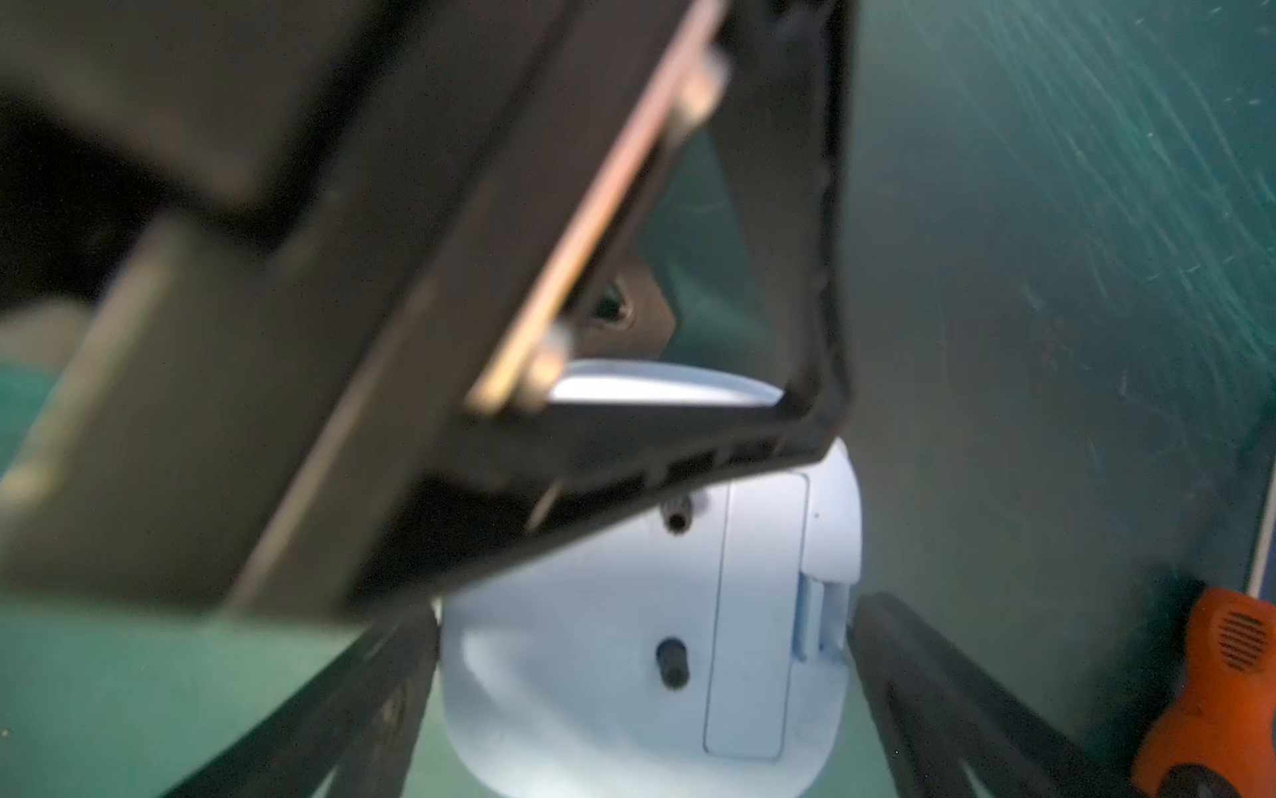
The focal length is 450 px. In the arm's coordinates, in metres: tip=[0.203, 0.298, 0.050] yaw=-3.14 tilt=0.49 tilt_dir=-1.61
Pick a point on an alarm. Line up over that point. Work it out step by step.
Alarm: at (621, 656)
Where the gripper would land: (662, 633)
Offset right in the image ≈ -0.008 m
Offset up in the image ≈ -0.005 m
Image right, in the arm's axes = (cos(yaw), sin(yaw)) = (cos(-3.14), sin(-3.14)) = (-1.000, -0.002)
Image up, in the arm's axes = (-sin(yaw), cos(yaw)) = (0.002, -1.000)
Move = offset right × image right + offset up × image up = -0.008 × (-1.000, -0.002) + (-0.005) × (0.002, -1.000) = (0.008, 0.005) m
Target = tip + move = (0.203, 0.298) + (0.008, 0.005) = (0.211, 0.303) m
Distance to move = √(0.008² + 0.005²) = 0.009 m
Lined up already (within 0.02 m)? 0.009 < 0.02, so yes
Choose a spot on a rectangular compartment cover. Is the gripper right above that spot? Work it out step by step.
Rectangular compartment cover: at (755, 622)
Where the gripper would land: (662, 633)
Offset right in the image ≈ 0.020 m
Offset up in the image ≈ 0.002 m
Image right, in the arm's axes = (cos(yaw), sin(yaw)) = (cos(-3.14), sin(-3.14)) = (-1.000, -0.002)
Image up, in the arm's axes = (-sin(yaw), cos(yaw)) = (0.002, -1.000)
Move = offset right × image right + offset up × image up = 0.020 × (-1.000, -0.002) + 0.002 × (0.002, -1.000) = (-0.020, -0.002) m
Target = tip + move = (0.203, 0.298) + (-0.020, -0.002) = (0.183, 0.296) m
Distance to move = √((-0.020)² + (-0.002)²) = 0.02010 m
Lined up (within 0.02 m)? 0.02010 ≥ 0.02, so no
